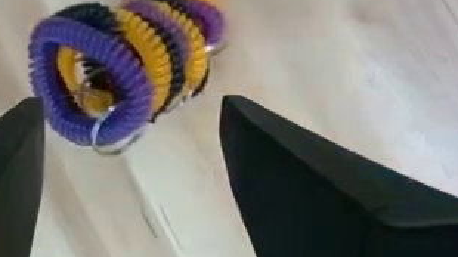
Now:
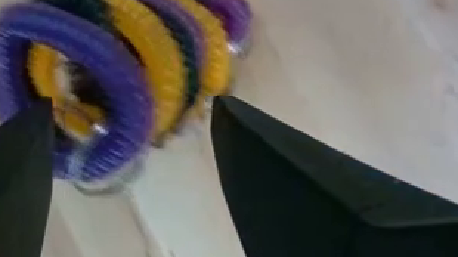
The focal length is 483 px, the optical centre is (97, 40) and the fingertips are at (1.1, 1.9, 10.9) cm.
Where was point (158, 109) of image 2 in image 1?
[154, 95]
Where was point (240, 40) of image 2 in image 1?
[214, 42]
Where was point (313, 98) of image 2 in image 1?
[271, 85]
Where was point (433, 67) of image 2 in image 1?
[357, 64]
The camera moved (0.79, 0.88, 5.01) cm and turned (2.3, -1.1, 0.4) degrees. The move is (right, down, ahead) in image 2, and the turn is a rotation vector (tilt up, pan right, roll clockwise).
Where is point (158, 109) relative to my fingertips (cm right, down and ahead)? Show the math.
Match in image 1: (154, 95)
Lens distortion: small
With the camera's turn undone = (154, 95) rotated by (-2.3, 1.1, -0.4) degrees = (164, 114)
Parallax in x = 164 − 158 = 6 px, too small to triangulate
Estimated depth ≈ 12.0 cm
Right of the camera = (x − centre x) × depth / focal length = (158 − 97) × 12.0 / 483 = 1.5 cm
Down from the camera = (y − centre y) × depth / focal length = (109 − 40) × 12.0 / 483 = 1.7 cm
Offset = (right, down, depth) − fingertips = (1.5, 1.7, 12.0) − (1.1, 1.9, 10.9) = (0.4, -0.2, 1.1) cm
Between the fingers? maybe
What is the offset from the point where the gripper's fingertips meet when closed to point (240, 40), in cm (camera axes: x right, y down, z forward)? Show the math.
Match in image 1: (214, 42)
Lens distortion: small, but the shift is too small to rely on once the turn is undone
Estimated depth ≈ 17.7 cm
Right of the camera = (x − centre x) × depth / focal length = (240 − 97) × 17.7 / 483 = 5.2 cm
Down from the camera = (y − centre y) × depth / focal length = (40 − 40) × 17.7 / 483 = 0.0 cm
Offset = (right, down, depth) − fingertips = (5.2, 0.0, 17.7) − (1.1, 1.9, 10.9) = (4.1, -1.9, 6.8) cm
Between the fingers? no
